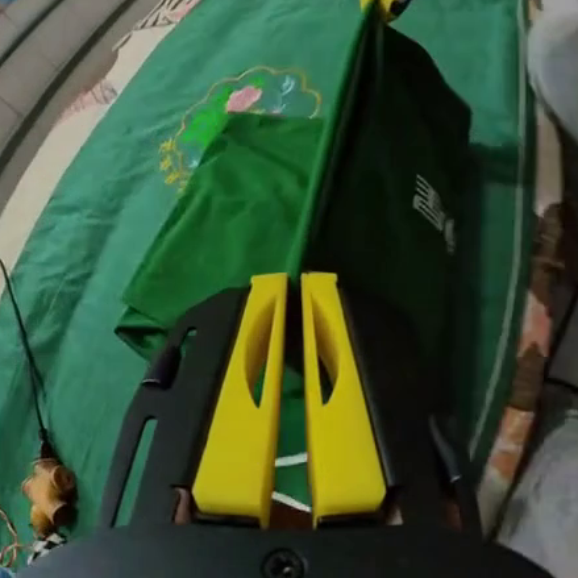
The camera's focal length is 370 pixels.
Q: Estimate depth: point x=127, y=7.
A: 1227 mm
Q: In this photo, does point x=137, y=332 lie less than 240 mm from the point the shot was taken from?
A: Nope
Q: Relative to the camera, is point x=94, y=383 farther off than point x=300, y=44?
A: Nope
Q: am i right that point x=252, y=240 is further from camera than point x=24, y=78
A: Nope
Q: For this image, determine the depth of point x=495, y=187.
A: 396 mm
